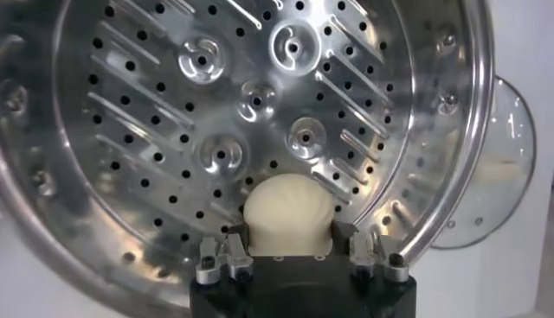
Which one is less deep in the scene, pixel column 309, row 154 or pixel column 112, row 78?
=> pixel column 112, row 78
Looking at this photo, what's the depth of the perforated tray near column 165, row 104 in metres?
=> 0.212 meters
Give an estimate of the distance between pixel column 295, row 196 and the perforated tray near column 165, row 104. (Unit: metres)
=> 0.121 meters
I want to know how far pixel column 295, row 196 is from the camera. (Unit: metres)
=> 0.226 meters
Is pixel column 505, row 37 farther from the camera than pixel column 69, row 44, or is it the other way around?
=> pixel column 505, row 37
